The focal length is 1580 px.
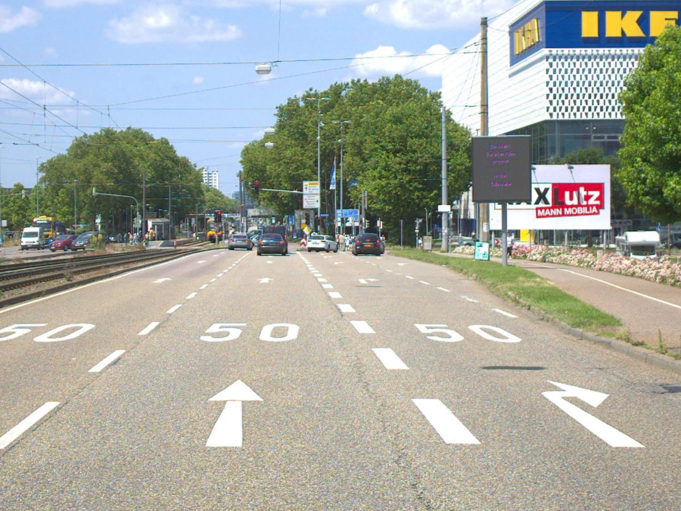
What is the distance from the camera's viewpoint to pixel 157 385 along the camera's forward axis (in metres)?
16.0

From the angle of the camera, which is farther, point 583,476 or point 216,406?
point 216,406

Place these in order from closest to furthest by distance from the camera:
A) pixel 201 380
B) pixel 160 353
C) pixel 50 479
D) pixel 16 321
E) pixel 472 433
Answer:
pixel 50 479
pixel 472 433
pixel 201 380
pixel 160 353
pixel 16 321

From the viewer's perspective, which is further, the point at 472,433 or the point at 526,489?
the point at 472,433

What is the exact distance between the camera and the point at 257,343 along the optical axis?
21.8m

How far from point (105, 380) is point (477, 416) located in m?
4.70

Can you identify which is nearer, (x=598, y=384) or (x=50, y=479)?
(x=50, y=479)

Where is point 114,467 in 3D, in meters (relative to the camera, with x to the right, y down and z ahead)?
(-1.52, 1.41, 10.55)

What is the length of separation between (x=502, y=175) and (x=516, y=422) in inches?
2075

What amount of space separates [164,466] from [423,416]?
345cm

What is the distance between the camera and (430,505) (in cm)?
914

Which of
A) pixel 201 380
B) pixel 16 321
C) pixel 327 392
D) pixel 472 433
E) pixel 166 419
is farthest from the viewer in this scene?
pixel 16 321

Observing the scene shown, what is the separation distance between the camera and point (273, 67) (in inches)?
2632

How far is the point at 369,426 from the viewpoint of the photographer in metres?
12.8

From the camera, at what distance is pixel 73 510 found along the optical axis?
29.6 feet

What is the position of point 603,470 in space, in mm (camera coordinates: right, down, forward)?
(1757, 1425, 10571)

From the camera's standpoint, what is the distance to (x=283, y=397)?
49.0ft

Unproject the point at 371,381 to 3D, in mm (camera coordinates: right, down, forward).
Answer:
(328, 1313, 16555)

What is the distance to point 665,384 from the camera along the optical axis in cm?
1644

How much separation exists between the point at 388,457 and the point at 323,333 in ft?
41.8

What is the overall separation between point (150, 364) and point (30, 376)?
186 centimetres

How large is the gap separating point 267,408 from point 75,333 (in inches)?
413

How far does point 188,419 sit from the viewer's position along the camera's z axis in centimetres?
1314
